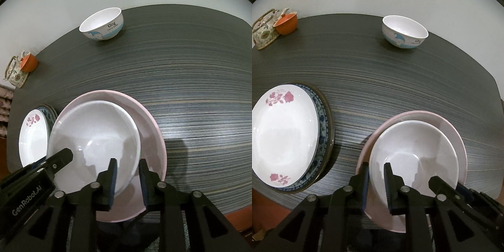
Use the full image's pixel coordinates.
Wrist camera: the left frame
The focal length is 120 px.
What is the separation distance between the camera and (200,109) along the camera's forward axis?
0.527 ft

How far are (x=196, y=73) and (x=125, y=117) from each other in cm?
15.5

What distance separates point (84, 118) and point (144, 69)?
137 millimetres

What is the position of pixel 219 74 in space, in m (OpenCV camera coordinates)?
(0.169, -0.096, 0.154)

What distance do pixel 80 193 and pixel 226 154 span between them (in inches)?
8.03

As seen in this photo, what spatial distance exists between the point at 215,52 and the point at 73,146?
315 mm

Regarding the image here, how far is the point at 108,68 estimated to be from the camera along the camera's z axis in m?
0.224

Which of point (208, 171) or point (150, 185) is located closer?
point (150, 185)

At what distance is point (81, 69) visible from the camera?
0.250m

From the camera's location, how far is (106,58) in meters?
0.231

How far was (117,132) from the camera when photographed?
15.5 cm

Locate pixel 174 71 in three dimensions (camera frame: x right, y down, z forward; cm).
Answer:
(8.4, -9.6, 18.1)

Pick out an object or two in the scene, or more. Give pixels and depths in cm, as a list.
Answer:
- bowl (96, 139): 16.6 cm

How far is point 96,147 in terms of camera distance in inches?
6.58

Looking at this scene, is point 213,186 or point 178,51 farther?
point 178,51

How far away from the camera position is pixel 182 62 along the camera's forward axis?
0.179 metres

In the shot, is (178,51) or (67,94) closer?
(178,51)

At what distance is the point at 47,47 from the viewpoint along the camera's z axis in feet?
1.225
